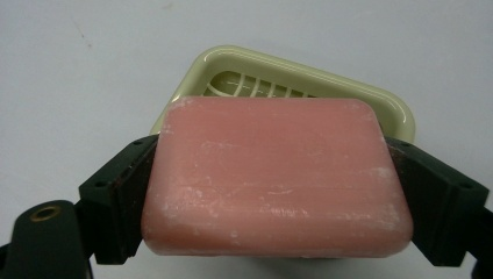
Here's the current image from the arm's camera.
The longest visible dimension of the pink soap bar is 7cm.
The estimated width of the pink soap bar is 5cm.
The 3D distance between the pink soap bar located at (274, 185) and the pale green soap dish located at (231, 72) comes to 10cm.
